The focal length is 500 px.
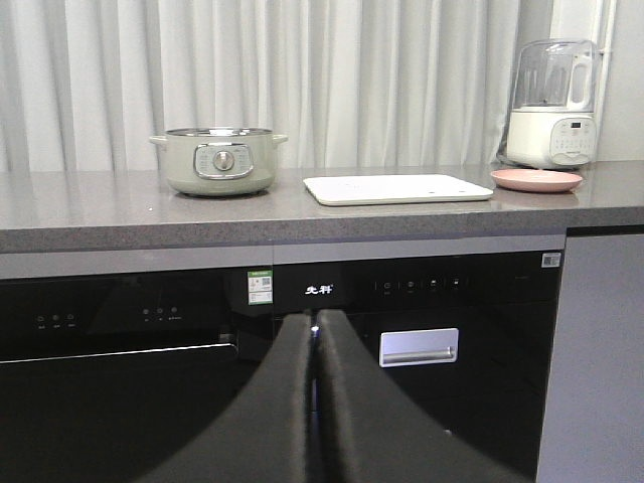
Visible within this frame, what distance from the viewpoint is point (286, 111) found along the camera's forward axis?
4.841 feet

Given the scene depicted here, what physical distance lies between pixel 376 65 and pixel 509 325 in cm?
83.9

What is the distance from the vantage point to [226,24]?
1378 millimetres

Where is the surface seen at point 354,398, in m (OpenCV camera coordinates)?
(0.007, 0.028, 0.079)

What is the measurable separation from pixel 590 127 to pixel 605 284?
0.56m

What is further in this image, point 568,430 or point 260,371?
point 568,430

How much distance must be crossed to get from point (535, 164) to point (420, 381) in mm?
766

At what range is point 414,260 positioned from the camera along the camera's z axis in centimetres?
95.2

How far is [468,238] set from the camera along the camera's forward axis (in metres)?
0.95

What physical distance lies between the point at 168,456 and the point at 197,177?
54.5 cm

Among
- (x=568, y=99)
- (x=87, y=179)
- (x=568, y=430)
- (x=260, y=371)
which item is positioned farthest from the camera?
(x=568, y=99)

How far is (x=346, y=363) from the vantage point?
90 millimetres

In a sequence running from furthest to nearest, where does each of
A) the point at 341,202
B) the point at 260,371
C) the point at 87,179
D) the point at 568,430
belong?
1. the point at 87,179
2. the point at 568,430
3. the point at 341,202
4. the point at 260,371

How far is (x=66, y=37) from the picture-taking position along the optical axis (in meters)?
1.34

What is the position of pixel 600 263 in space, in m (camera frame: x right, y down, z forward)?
(0.588, 0.085, 1.009)

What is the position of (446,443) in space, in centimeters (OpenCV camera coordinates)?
(1.8, 2.9, 6.6)

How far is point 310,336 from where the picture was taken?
0.10 meters

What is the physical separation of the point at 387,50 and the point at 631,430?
3.754 ft

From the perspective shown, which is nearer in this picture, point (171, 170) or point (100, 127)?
point (171, 170)

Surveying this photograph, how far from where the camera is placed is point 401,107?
151.7 centimetres

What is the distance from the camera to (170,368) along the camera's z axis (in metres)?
0.92

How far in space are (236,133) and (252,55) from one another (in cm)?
34.0
